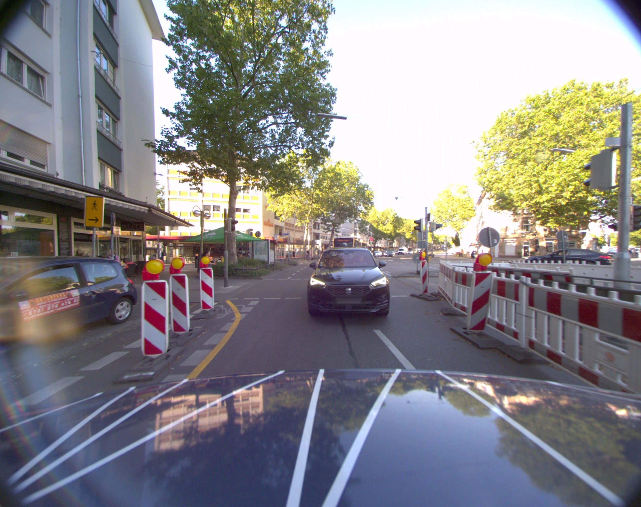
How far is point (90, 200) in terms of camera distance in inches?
318

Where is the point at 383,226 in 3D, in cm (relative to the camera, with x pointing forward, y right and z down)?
(7239, 2001, -866)

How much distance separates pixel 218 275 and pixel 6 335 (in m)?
9.35

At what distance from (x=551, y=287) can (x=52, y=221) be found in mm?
16056

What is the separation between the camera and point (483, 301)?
349cm

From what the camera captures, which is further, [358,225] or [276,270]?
[358,225]

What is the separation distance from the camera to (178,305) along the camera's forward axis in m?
4.03

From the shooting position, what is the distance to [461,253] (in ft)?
182

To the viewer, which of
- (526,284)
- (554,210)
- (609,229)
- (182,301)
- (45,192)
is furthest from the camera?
(554,210)

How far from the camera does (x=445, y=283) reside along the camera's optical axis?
6.31m

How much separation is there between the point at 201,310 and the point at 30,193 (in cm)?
775

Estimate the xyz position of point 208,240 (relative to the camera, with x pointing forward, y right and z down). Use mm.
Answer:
(14822, -7340, -831)

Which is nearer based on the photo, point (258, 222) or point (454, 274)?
point (454, 274)

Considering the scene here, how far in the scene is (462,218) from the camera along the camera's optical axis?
54.3m

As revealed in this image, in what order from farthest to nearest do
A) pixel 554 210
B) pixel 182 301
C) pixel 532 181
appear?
pixel 554 210, pixel 532 181, pixel 182 301

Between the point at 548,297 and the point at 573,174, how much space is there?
31.3 m

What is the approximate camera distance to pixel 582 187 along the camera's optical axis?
25.8m

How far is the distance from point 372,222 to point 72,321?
7945 centimetres

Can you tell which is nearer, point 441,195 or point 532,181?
point 532,181

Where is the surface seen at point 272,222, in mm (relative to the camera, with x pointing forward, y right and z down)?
(37824, -8107, -5167)

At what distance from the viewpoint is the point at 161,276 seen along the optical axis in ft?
48.8

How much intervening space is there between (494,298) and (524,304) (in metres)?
0.62

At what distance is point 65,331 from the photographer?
387 cm
